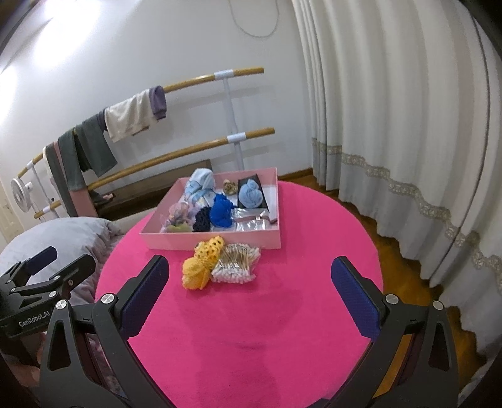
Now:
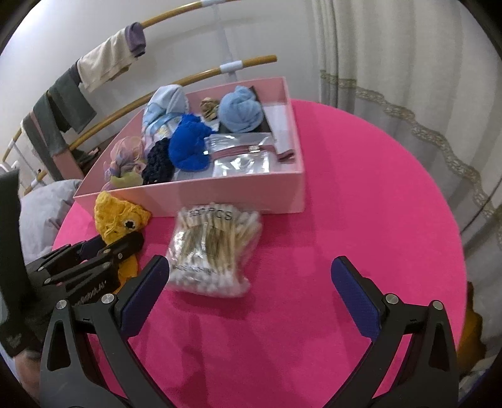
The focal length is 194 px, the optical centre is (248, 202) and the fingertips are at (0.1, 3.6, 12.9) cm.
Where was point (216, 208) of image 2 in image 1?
[240, 245]
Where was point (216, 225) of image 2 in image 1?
[240, 252]
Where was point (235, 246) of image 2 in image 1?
[248, 261]
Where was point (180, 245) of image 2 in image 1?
[223, 260]
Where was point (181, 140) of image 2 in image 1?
[217, 210]
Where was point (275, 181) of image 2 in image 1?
[268, 233]
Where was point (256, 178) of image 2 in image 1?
[258, 232]
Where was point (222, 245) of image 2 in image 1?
[243, 260]
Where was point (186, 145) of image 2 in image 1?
[220, 213]
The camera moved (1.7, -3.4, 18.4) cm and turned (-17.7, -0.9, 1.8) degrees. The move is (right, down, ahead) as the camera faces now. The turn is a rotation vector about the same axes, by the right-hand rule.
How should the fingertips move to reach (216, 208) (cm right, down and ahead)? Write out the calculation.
Same point in image 1: (240, 245)
Lens distortion: small
Corrected for the turn = (240, 245) rotated by (17.7, 0.9, -1.8) degrees = (244, 185)
Disparity in x = 244 − 216 = 28 px
Pixels from centre = 244 − 248 = -4 px
Depth = (focal length × move right − pixels from centre × move ahead) ÷ disparity = (194 × 1.7 − (-4) × 18.4) ÷ 28 = (329.8 − (-73.6)) ÷ 28 = 403.4 ÷ 28 = 14.4 cm
Right of the camera = (x − centre x) × depth ÷ focal length = (216 − 248) × 14.4 ÷ 194 = -2.4 cm
Down from the camera = (y − centre y) × depth ÷ focal length = (208 − 202) × 14.4 ÷ 194 = 0.4 cm
Offset = (right, down, depth) − fingertips = (-2.4, 0.4, 14.4) − (0.1, 3.6, 12.9) = (-2.5, -3.2, 1.5) cm
Would closing now pinch that exact spot? no
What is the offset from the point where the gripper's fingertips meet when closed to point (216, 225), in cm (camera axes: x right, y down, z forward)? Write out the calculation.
Same point in image 1: (240, 252)
Lens distortion: small
Corrected for the turn = (240, 252) rotated by (17.7, 0.9, -1.8) degrees = (244, 191)
Disparity in y = 191 − 225 = -34 px
Pixels from centre = 191 − 202 = -11 px
Depth = (focal length × move down − pixels from centre × move ahead) ÷ disparity = (194 × (-3.4) − (-11) × 18.4) ÷ (-34) = (-659.6 − (-202.4)) ÷ (-34) = -457.2 ÷ (-34) = 13.4 cm
Right of the camera = (x − centre x) × depth ÷ focal length = (216 − 248) × 13.4 ÷ 194 = -2.2 cm
Down from the camera = (y − centre y) × depth ÷ focal length = (225 − 202) × 13.4 ÷ 194 = 1.6 cm
Offset = (right, down, depth) − fingertips = (-2.2, 1.6, 13.4) − (0.1, 3.6, 12.9) = (-2.3, -2.0, 0.5) cm
Would closing now pinch that exact spot? maybe
